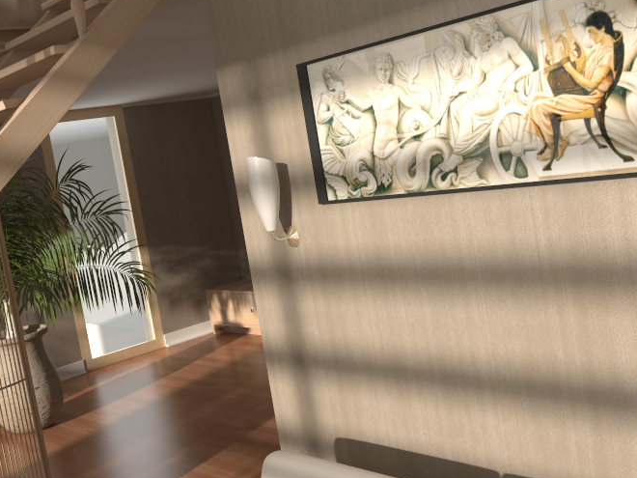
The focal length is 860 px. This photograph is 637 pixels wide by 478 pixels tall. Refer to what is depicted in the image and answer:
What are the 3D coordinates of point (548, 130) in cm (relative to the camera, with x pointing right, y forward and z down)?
(60, 230, -28)

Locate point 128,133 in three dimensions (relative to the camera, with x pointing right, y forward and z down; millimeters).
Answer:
(-1832, 8165, -1018)

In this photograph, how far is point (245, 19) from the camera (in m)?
3.11

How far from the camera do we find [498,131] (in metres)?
2.41

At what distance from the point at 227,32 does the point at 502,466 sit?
71.3 inches

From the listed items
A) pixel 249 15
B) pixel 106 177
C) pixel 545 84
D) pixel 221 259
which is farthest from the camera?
pixel 221 259

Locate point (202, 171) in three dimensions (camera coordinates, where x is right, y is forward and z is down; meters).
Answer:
(-1.20, 8.74, -0.69)

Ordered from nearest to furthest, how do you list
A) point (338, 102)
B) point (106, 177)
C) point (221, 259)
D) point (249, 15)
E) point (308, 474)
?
point (308, 474) < point (338, 102) < point (249, 15) < point (106, 177) < point (221, 259)

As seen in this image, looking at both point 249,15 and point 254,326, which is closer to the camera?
point 249,15

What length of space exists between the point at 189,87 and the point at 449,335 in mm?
5366

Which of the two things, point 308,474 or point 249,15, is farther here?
point 249,15

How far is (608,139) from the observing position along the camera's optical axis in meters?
2.19

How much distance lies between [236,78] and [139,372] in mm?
4782

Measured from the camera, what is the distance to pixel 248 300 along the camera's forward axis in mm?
8093

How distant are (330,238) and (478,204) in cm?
65

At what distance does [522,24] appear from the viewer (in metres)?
2.30

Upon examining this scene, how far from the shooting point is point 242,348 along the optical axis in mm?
7789

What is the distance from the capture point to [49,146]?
7607 mm

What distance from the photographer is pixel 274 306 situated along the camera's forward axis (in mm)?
3315

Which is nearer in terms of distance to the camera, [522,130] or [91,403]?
[522,130]

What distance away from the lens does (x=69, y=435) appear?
591cm

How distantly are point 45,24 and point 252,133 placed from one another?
972 millimetres

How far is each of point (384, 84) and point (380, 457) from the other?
4.27 feet
